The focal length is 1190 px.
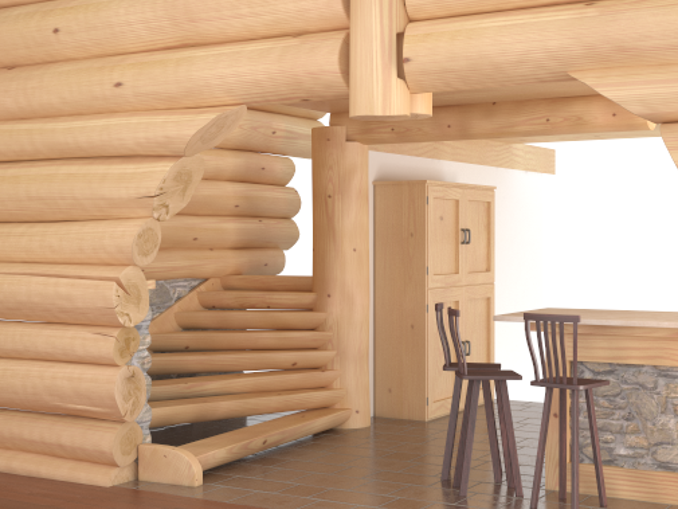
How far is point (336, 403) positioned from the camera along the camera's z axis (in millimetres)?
11458

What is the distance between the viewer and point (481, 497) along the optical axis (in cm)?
851

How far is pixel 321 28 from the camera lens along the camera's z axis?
26.0 feet

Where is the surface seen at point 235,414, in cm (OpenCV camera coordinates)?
(-89, 138, 1024)

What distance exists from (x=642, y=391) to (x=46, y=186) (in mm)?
4619

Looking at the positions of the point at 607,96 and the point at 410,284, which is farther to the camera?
the point at 410,284

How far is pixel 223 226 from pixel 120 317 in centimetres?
345

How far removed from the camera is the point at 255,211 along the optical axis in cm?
1254

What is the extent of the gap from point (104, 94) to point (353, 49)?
83.7 inches

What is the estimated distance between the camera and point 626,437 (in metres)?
8.63

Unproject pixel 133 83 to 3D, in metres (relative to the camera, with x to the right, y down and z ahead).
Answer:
(-1.48, -1.23, 8.51)

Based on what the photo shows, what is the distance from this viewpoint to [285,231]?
12992mm

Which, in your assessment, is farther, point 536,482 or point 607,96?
point 536,482

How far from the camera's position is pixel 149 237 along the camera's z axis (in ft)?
28.7

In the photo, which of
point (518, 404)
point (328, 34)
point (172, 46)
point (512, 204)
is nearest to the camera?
point (328, 34)

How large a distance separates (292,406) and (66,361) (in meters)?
2.57

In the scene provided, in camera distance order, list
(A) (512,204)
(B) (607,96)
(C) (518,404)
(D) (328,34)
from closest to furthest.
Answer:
1. (B) (607,96)
2. (D) (328,34)
3. (C) (518,404)
4. (A) (512,204)

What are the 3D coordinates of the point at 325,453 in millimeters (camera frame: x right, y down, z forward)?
(-118, 1688, 10149)

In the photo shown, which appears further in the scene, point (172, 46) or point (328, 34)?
point (172, 46)

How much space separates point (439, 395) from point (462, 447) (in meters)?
3.54

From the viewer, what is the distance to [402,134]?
36.9 feet

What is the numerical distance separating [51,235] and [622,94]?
4442 mm

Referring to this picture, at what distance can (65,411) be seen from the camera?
29.4 ft
